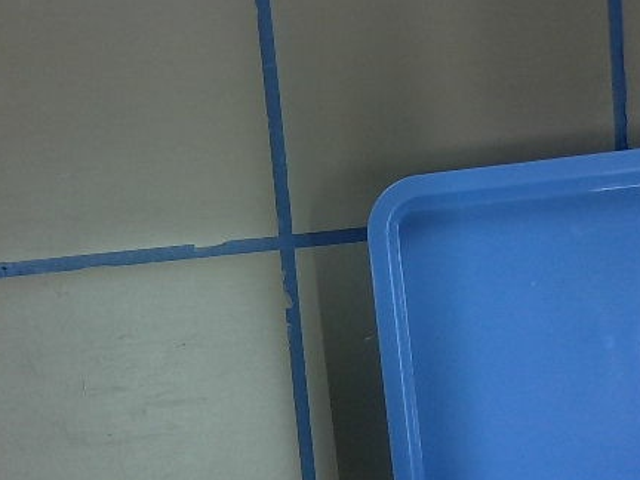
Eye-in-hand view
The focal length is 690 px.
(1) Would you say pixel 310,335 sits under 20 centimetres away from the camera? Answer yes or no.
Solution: No
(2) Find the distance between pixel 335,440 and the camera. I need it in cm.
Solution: 50.5
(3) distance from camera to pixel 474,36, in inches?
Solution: 18.6
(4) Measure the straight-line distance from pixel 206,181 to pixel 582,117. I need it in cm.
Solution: 26.4
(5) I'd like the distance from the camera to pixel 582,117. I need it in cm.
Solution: 48.5
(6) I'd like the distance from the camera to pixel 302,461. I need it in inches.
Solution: 19.7
